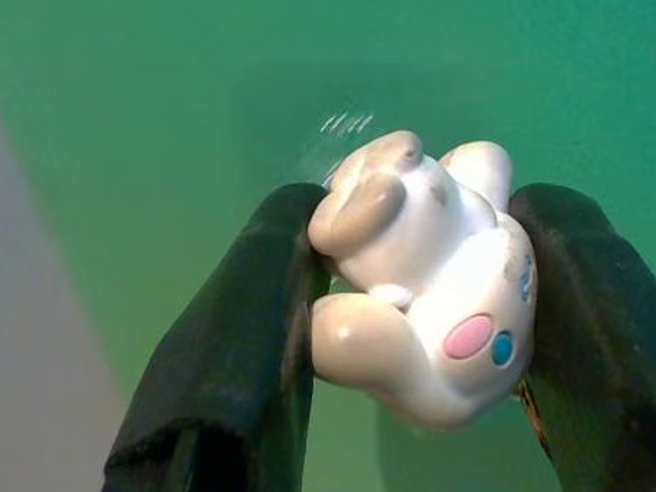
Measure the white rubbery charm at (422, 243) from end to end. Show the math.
True size: about 3.8 cm
Edge pixels: (420, 141), (427, 425)
Apparent size = sqrt((427 - 420)^2 + (425 - 141)^2) = 284 px
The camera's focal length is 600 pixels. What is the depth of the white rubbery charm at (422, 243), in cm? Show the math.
Distance from the camera = focal length * true size / apparent size = 600 * 3.8 / 284 = 8.0 cm
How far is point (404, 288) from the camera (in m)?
0.077
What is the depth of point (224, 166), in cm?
13.1
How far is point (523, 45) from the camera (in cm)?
10.1
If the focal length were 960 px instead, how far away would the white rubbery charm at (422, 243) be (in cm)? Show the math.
Distance from the camera = focal length * true size / apparent size = 960 * 3.8 / 284 = 12.8 cm
